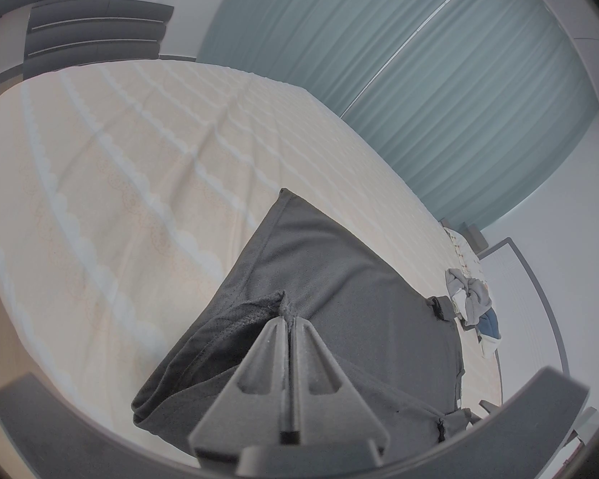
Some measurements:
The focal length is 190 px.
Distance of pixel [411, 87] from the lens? About 0.972 metres
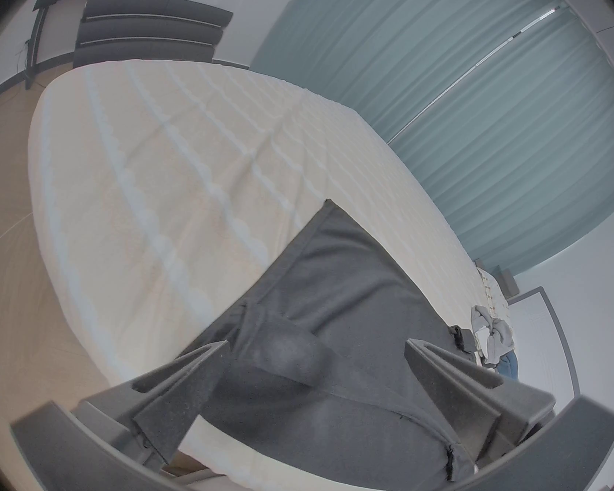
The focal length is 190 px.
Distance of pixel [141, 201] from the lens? About 0.136 metres
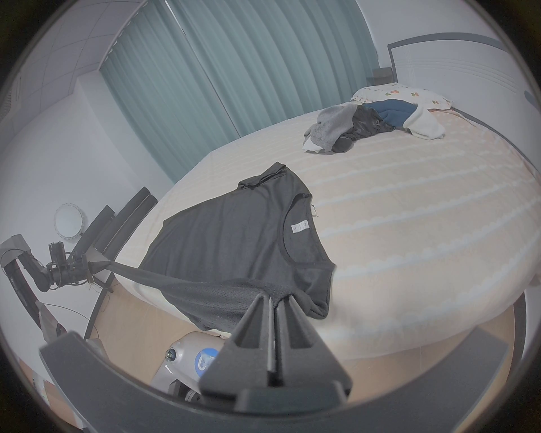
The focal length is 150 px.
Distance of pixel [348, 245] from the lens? About 0.209 metres
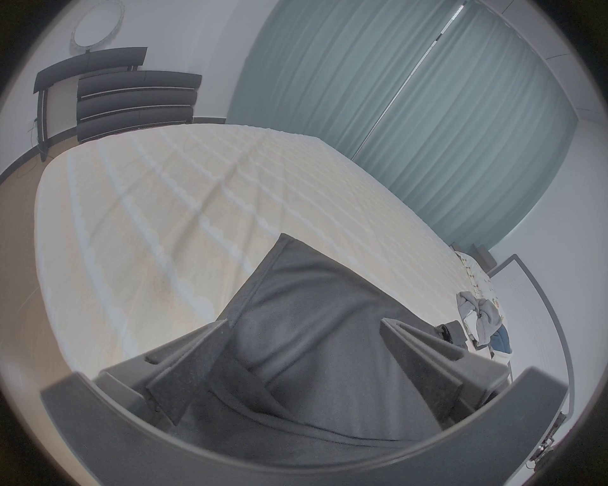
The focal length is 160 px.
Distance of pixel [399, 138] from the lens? About 1.087 metres
